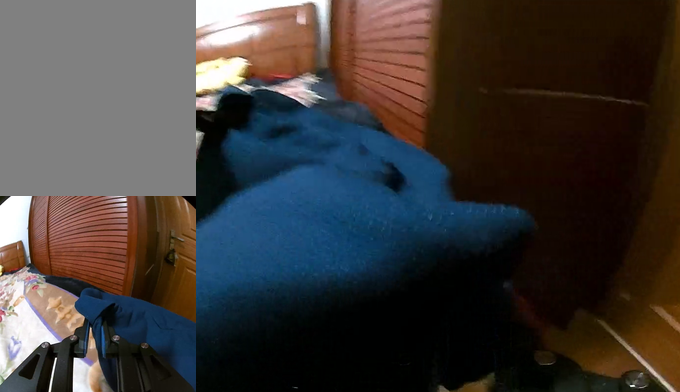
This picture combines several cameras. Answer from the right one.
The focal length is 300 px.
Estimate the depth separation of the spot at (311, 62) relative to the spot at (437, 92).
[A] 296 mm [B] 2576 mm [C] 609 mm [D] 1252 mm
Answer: D
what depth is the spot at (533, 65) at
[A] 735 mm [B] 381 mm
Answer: B
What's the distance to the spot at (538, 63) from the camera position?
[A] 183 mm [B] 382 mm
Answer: B
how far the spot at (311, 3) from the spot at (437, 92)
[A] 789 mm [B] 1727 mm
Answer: B
